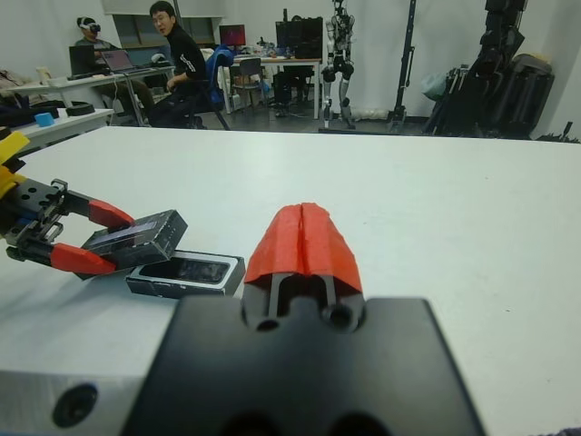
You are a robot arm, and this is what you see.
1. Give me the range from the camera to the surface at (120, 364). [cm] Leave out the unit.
22.1
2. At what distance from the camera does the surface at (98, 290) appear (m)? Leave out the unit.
0.289
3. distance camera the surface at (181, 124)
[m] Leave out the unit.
2.543
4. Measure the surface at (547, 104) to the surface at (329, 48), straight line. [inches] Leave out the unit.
84.8
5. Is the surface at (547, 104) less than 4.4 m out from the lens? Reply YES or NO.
YES.
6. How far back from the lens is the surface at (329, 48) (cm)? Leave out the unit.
290.9
